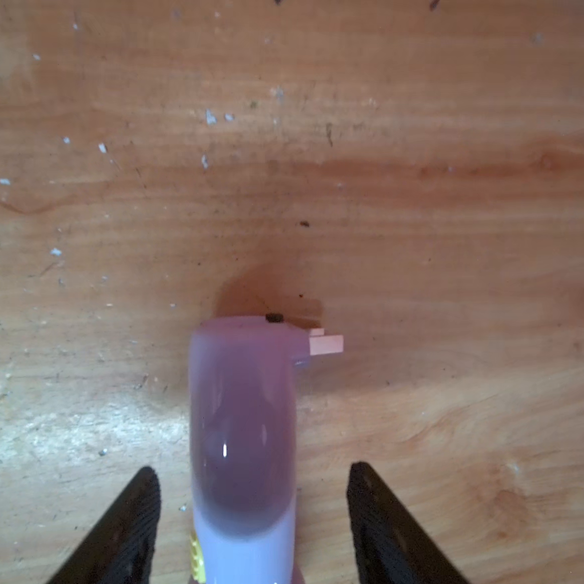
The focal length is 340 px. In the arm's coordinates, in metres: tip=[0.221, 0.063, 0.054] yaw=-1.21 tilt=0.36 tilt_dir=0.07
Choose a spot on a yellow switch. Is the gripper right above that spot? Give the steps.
Yellow switch: at (196, 555)
Spot straight below the gripper: (254, 468)
Offset right in the picture ≈ -0.019 m
Offset up in the picture ≈ -0.032 m
Picture right, in the arm's axes = (cos(yaw), sin(yaw)) = (cos(-1.21), sin(-1.21)) = (0.353, -0.936)
Picture up, in the arm's axes = (-sin(yaw), cos(yaw)) = (0.936, 0.353)
Move = offset right × picture right + offset up × picture up = -0.019 × (0.353, -0.936) + (-0.032) × (0.936, 0.353) = (-0.037, 0.006) m
Goal = tip + move = (0.221, 0.063) + (-0.037, 0.006) = (0.184, 0.069) m
Distance to move = √((-0.037)² + 0.006²) = 0.037 m
Lined up (within 0.02 m)? 0.037 ≥ 0.02, so no
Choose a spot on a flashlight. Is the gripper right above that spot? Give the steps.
Flashlight: at (241, 415)
Spot straight below the gripper: (254, 468)
Offset right in the picture ≈ -0.004 m
Offset up in the picture ≈ 0.015 m
Picture right, in the arm's axes = (cos(yaw), sin(yaw)) = (cos(-1.21), sin(-1.21)) = (0.353, -0.936)
Picture up, in the arm's axes = (-sin(yaw), cos(yaw)) = (0.936, 0.353)
Move = offset right × picture right + offset up × picture up = -0.004 × (0.353, -0.936) + 0.015 × (0.936, 0.353) = (0.013, 0.009) m
Goal = tip + move = (0.221, 0.063) + (0.013, 0.009) = (0.234, 0.072) m
Distance to move = √(0.013² + 0.009²) = 0.016 m
Lined up (within 0.02 m)? 0.016 < 0.02, so yes
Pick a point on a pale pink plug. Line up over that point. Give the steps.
Pale pink plug: at (326, 343)
Spot straight below the gripper: (254, 468)
Offset right in the picture ≈ 0.032 m
Offset up in the picture ≈ 0.028 m
Picture right, in the arm's axes = (cos(yaw), sin(yaw)) = (cos(-1.21), sin(-1.21)) = (0.353, -0.936)
Picture up, in the arm's axes = (-sin(yaw), cos(yaw)) = (0.936, 0.353)
Move = offset right × picture right + offset up × picture up = 0.032 × (0.353, -0.936) + 0.028 × (0.936, 0.353) = (0.038, -0.020) m
Goal = tip + move = (0.221, 0.063) + (0.038, -0.020) = (0.259, 0.043) m
Distance to move = √(0.038² + (-0.020)²) = 0.043 m
Lined up before the move (within 0.02 m)? 0.043 ≥ 0.02, so no
